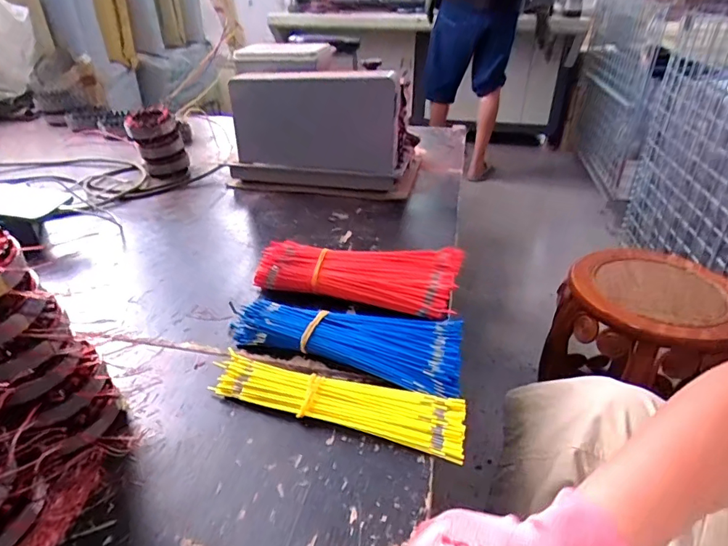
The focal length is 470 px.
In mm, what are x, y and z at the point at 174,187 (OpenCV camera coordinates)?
(-370, -167, 928)

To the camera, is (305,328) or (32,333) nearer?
(32,333)

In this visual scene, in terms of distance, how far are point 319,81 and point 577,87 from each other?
1.84 metres

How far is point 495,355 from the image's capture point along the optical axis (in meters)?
1.30

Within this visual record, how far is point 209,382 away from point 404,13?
2.48 m

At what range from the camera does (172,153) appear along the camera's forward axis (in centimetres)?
95.0

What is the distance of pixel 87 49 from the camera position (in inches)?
69.08

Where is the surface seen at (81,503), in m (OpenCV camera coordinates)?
(-0.222, 0.180, 0.371)

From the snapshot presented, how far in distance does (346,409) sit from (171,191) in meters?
0.66

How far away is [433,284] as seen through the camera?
558 mm

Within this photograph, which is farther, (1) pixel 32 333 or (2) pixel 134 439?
(2) pixel 134 439

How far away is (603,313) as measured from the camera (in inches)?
33.71

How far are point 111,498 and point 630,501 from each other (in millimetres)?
370

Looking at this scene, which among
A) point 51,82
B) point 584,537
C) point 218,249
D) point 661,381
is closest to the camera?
point 584,537

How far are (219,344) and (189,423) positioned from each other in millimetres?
105

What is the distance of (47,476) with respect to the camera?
38.9 cm

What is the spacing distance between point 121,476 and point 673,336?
2.749ft

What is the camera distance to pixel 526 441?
53.4 cm

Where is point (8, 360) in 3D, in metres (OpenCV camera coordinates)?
(-0.255, 0.063, 0.340)

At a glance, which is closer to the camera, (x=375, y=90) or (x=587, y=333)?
(x=375, y=90)

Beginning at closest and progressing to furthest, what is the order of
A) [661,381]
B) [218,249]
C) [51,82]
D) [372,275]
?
[372,275] < [218,249] < [661,381] < [51,82]

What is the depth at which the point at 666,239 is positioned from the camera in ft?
4.15

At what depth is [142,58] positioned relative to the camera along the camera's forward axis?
2.06 metres
